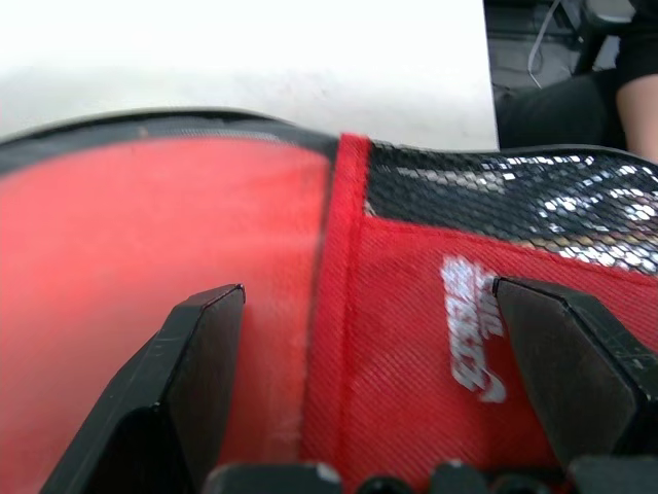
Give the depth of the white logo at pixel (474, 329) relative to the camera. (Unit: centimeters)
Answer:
10.2 centimeters from the camera.
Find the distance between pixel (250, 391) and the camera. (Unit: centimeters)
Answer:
Roughly 9.3 centimeters from the viewpoint.
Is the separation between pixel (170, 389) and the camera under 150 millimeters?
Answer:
yes
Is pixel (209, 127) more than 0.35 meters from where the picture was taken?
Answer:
no
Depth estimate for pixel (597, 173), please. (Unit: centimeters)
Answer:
I'd estimate 12.9 centimeters.
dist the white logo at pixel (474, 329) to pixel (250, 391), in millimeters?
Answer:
Looks like 57 millimeters.
